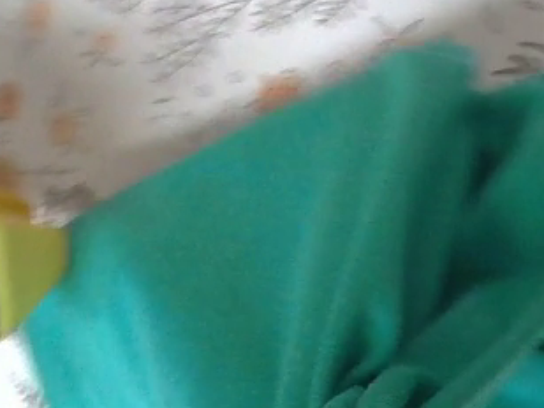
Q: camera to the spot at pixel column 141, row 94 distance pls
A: 0.296 m
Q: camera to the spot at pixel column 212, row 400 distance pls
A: 0.215 m
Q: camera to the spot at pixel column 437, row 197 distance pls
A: 0.203 m
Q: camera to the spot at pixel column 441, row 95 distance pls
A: 0.217 m
